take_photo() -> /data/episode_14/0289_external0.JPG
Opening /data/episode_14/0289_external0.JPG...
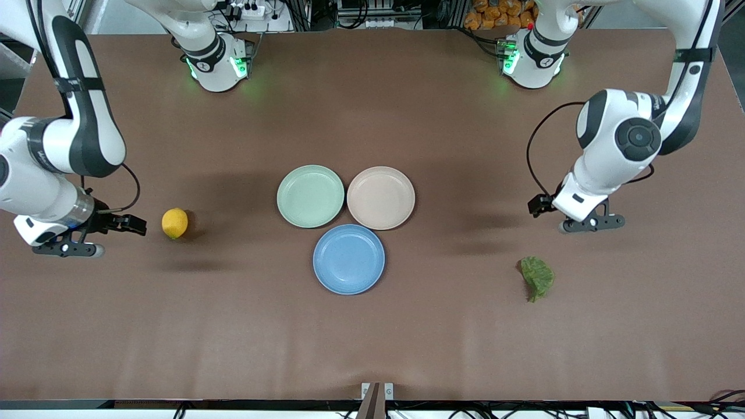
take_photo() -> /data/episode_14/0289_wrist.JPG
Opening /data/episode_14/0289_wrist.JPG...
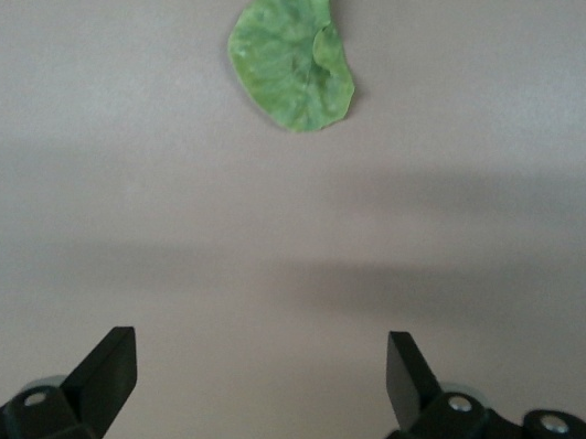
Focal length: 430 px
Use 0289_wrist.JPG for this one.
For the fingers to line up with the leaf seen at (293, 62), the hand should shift 1.3 centimeters to the right.
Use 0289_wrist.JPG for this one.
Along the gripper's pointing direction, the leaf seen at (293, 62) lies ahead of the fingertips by 14.6 centimeters.
